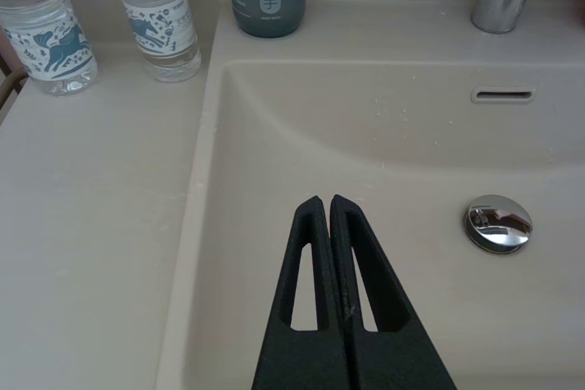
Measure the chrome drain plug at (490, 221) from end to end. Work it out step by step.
True span: about 6.7 cm
Edges: (467, 210), (528, 239)
Apparent span = sqrt((528 - 467)^2 + (239 - 210)^2) = 68 px
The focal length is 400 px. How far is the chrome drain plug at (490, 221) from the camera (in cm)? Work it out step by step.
Distance = focal length * true span / apparent span = 400 * 6.7 / 68 = 39.4 cm
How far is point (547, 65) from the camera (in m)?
0.40
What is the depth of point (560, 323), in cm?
36.9
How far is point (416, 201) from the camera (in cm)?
44.8
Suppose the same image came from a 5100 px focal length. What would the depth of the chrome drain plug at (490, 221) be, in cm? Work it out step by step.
Distance = focal length * true span / apparent span = 5100 * 6.7 / 68 = 502.5 cm
